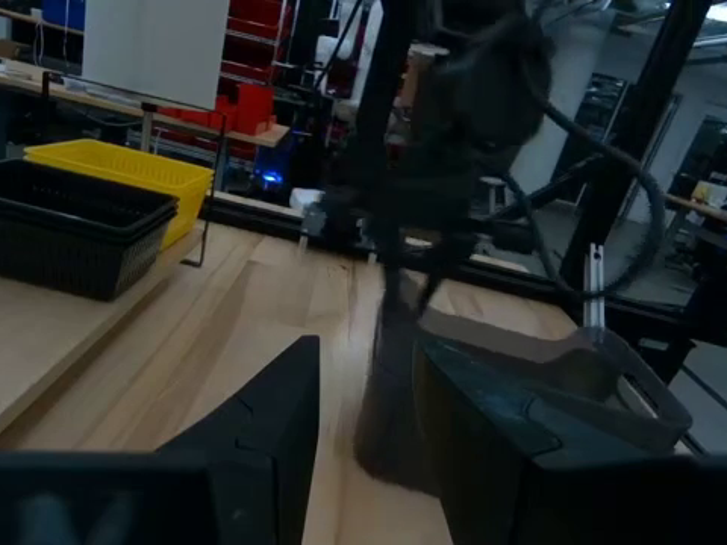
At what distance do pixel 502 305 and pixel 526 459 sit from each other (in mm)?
693

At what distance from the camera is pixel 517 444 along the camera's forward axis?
63 millimetres

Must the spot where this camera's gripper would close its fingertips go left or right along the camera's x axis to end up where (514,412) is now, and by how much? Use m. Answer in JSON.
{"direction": "right", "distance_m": 0.019}

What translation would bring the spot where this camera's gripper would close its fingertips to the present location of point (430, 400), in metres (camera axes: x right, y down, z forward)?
(0.010, 0.004, -0.016)

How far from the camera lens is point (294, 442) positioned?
0.071 meters

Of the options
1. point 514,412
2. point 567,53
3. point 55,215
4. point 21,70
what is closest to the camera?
point 514,412

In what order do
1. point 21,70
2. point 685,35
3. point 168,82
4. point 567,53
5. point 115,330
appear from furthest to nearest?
point 567,53 → point 21,70 → point 685,35 → point 168,82 → point 115,330

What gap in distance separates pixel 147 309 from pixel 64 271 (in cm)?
10.9

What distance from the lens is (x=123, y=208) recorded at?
1.401ft

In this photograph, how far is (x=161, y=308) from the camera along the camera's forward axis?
18.02 inches

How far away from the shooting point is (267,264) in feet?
2.077

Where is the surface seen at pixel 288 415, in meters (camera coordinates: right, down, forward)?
(-0.011, 0.020, 0.068)

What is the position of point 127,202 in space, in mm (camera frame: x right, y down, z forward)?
(-212, -63, 426)

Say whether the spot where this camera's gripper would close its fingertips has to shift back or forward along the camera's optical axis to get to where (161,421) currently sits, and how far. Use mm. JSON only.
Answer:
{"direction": "forward", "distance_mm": 212}

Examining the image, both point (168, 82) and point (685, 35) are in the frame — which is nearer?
point (168, 82)

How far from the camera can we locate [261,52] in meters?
3.241

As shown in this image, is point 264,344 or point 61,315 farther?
point 264,344

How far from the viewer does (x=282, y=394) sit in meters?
0.075

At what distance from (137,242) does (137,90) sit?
0.264 metres

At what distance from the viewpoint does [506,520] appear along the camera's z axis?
0.066 m

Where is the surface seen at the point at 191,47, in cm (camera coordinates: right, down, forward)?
(-19.4, -25.3, 53.8)

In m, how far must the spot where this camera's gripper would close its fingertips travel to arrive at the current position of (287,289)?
0.474

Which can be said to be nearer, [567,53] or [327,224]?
[327,224]

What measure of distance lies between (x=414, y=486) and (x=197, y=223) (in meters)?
0.427

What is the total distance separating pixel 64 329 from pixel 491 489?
0.342 m

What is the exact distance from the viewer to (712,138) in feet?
13.618

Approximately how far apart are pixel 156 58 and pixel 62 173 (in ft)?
0.591
